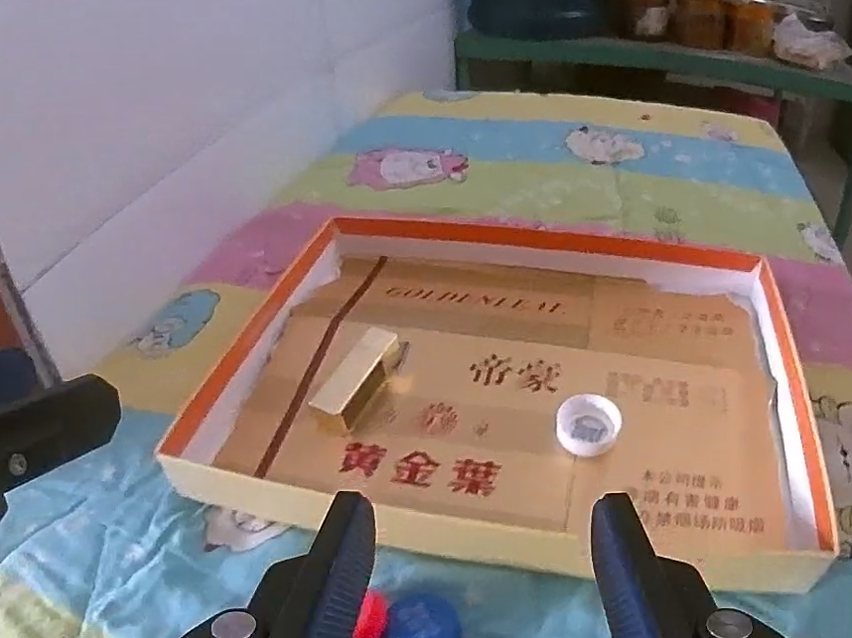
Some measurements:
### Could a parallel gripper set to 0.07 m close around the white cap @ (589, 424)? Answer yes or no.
Yes.

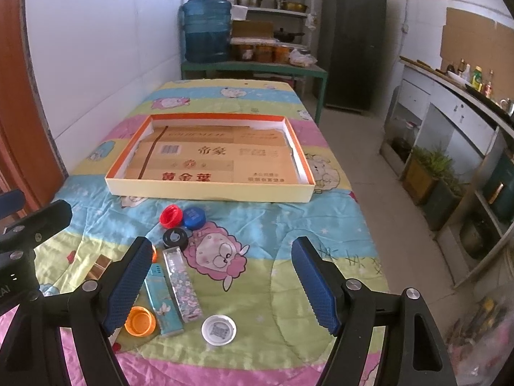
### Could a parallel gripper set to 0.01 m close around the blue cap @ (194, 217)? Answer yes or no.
No.

